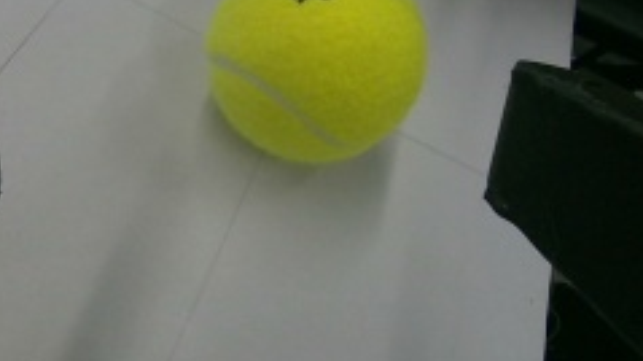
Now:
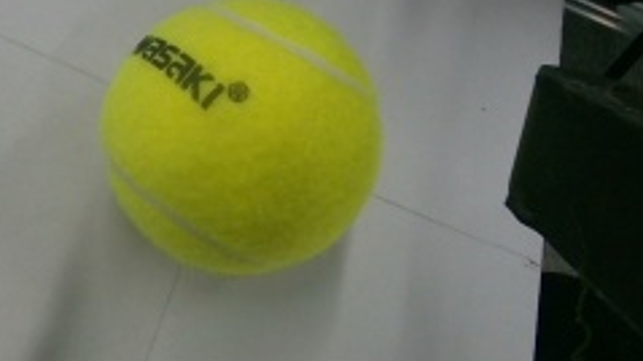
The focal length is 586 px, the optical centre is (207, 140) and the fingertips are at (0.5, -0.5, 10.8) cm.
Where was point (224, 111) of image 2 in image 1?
[315, 4]
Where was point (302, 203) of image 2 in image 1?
[369, 78]
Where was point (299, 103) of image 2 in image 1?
[369, 3]
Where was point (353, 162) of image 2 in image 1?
[407, 56]
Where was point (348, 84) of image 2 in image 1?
[403, 0]
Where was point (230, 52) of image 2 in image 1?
out of view
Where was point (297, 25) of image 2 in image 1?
out of view
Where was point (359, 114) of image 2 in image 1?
[411, 22]
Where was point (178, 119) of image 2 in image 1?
[279, 11]
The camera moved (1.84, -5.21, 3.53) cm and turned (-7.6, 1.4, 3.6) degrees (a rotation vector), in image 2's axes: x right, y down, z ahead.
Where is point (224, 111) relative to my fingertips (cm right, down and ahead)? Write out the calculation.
In image 1: (315, 4)
Lens distortion: small
Corrected for the turn = (315, 4) rotated by (7.6, -1.4, -3.6) degrees = (293, -87)
Shift in y = -87 − 111 = -198 px
Pixels from centre = -87 − 140 = -227 px
Depth = (focal length × move down − pixels from centre × move ahead) / shift = (586 × (-5.21) − (-227) × 3.53) / (-198) = (-3053.06 − (-801.31)) / (-198) = -2251.75 / (-198) = 11.4 cm
Right of the camera = (x − centre x) × depth / focal length = (224 − 207) × 11.4 / 586 = 0.3 cm
Down from the camera = (y − centre y) × depth / focal length = (111 − 140) × 11.4 / 586 = -0.6 cm
From the fingertips = (right, down, depth) − fingertips = (0.3, -0.6, 11.4) − (0.5, -0.5, 10.8) = (-0.2, -0.1, 0.6) cm
Between the fingers? maybe
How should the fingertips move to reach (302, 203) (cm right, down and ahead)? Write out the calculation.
In image 1: (369, 78)
Lens distortion: small
Corrected for the turn = (369, 78) rotated by (7.6, -1.4, -3.6) degrees = (351, -11)
Shift in y = -11 − 203 = -214 px
Pixels from centre = -11 − 140 = -151 px
Depth = (focal length × move down − pixels from centre × move ahead) / shift = (586 × (-5.21) − (-151) × 3.53) / (-214) = (-3053.06 − (-533.03)) / (-214) = -2520.03 / (-214) = 11.8 cm
Right of the camera = (x − centre x) × depth / focal length = (302 − 207) × 11.8 / 586 = 1.9 cm
Down from the camera = (y − centre y) × depth / focal length = (203 − 140) × 11.8 / 586 = 1.3 cm
From the fingertips = (right, down, depth) − fingertips = (1.9, 1.3, 11.8) − (0.5, -0.5, 10.8) = (1.4, 1.8, 1.0) cm
Between the fingers? no
